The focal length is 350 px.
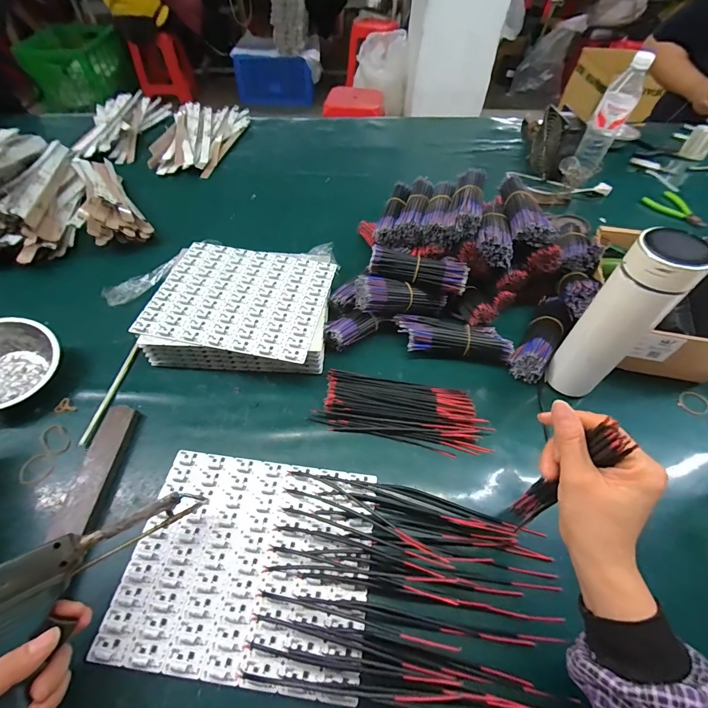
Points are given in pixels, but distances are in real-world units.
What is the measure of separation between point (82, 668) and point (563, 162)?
969 mm

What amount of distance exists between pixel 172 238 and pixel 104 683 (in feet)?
2.094

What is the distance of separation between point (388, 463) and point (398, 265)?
0.282 meters

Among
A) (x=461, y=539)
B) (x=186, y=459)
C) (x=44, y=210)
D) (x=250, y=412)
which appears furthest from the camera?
(x=44, y=210)

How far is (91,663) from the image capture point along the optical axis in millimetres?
312

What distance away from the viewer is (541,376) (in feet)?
1.596

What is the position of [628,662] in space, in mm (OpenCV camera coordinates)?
(188, 211, 242)

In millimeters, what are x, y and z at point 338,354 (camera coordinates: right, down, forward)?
(-24, 0, 529)

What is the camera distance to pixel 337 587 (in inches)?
13.88

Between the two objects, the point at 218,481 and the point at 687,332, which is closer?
the point at 218,481

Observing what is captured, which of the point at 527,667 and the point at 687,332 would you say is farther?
the point at 687,332

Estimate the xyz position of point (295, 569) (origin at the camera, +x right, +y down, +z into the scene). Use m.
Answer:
(-0.059, 0.219, 0.360)

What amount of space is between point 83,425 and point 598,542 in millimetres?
547

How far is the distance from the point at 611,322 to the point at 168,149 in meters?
0.923

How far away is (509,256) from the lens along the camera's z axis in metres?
0.496

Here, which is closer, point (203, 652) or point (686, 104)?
point (203, 652)

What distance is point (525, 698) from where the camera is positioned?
30.4 cm

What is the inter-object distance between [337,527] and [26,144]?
0.952 metres

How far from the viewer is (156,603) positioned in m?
0.340

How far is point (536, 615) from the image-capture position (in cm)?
34.1

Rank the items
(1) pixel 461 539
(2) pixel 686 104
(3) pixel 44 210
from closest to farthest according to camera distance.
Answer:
1. (1) pixel 461 539
2. (3) pixel 44 210
3. (2) pixel 686 104

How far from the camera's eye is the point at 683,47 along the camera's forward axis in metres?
1.009

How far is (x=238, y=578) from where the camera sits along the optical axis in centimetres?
35.5
